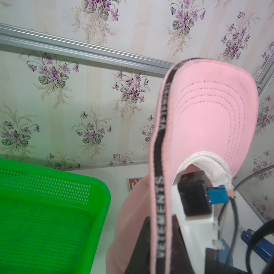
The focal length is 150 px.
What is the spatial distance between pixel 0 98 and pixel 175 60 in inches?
19.45

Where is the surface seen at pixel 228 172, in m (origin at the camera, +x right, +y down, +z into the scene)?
(0.106, 0.038, 0.165)

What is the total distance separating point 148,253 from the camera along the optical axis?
6.6cm

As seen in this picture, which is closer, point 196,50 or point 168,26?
point 168,26

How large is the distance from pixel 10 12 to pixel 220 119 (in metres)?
0.467

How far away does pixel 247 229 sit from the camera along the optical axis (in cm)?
51.1

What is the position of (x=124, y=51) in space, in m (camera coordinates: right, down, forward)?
(-0.031, -0.227, 0.449)

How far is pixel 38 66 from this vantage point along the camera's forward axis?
1.414ft

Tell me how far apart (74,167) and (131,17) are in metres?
0.508

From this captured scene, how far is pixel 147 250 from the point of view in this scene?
0.067 metres

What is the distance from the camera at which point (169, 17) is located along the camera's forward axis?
0.422m

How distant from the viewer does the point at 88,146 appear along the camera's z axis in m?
0.598

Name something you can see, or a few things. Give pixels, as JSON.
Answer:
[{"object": "black lettered band", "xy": [161, 197]}]

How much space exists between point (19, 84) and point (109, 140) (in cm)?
29.2

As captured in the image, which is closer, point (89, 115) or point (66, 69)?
point (66, 69)

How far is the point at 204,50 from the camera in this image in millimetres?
494

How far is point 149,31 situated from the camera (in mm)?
433

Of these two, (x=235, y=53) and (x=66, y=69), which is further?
(x=235, y=53)
